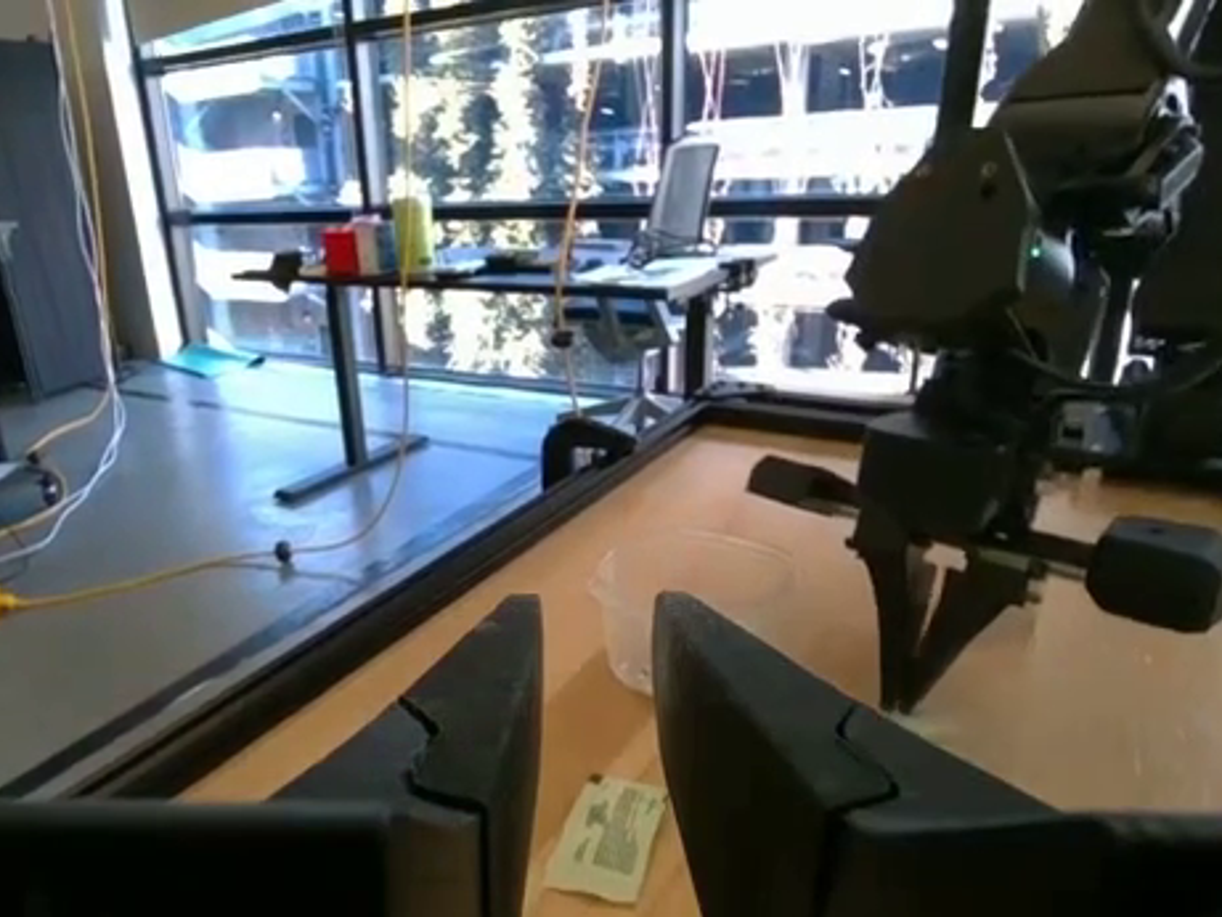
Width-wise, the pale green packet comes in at 1.3 inches.
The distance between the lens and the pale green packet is 12.3 inches.
